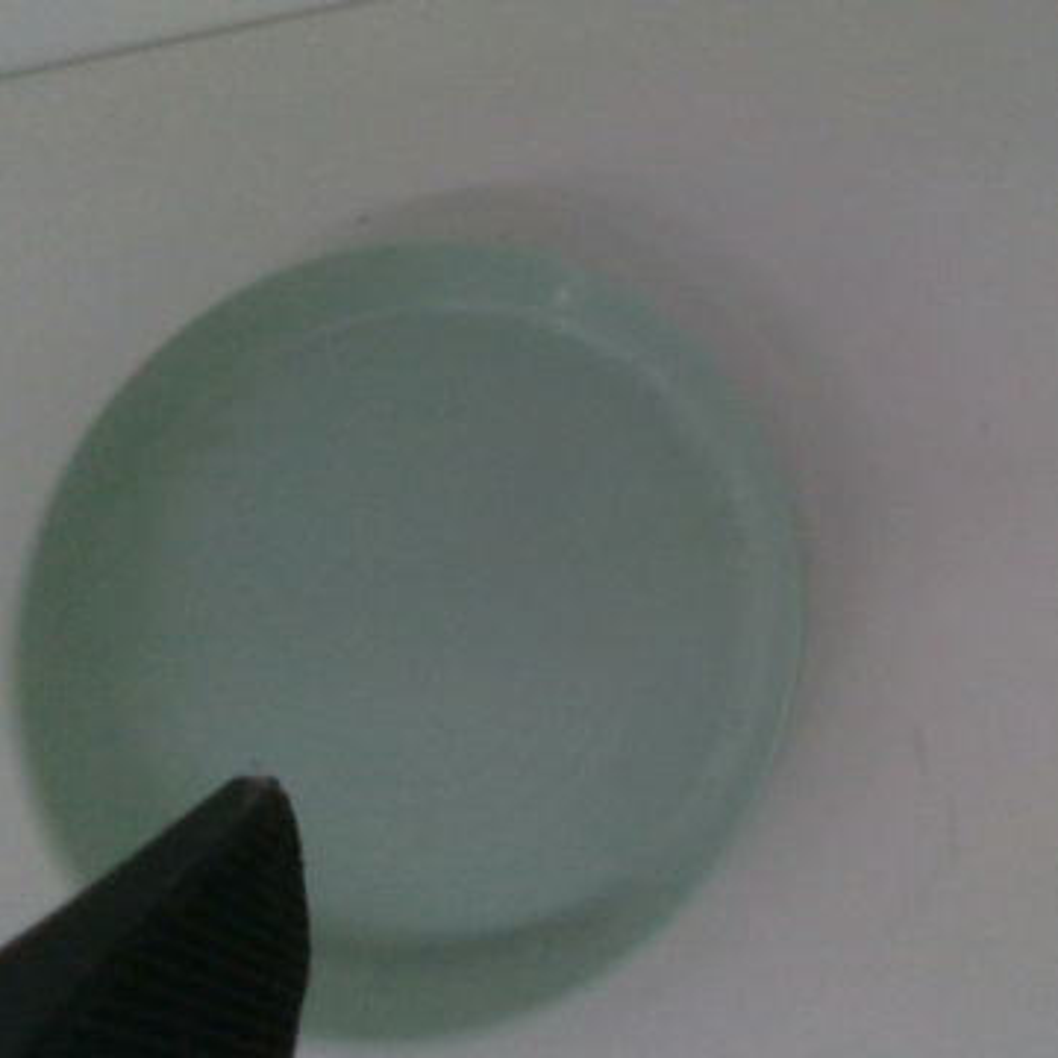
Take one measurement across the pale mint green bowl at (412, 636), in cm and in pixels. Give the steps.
Actual size ≈ 18.1 cm
Opposite edges: (99, 417), (731, 836)
Apparent size = √((731 - 99)² + (836 - 417)²) = 758 px
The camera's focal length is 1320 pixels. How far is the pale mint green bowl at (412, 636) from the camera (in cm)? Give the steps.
Distance from the camera = focal length × actual size / apparent size = 1320 × 18.1 / 758 = 31.5 cm
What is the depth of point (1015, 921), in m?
0.288
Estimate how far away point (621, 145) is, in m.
0.345
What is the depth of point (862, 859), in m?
0.295
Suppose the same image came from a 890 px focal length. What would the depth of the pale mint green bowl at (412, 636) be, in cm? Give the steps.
Distance from the camera = focal length × actual size / apparent size = 890 × 18.1 / 758 = 21.3 cm
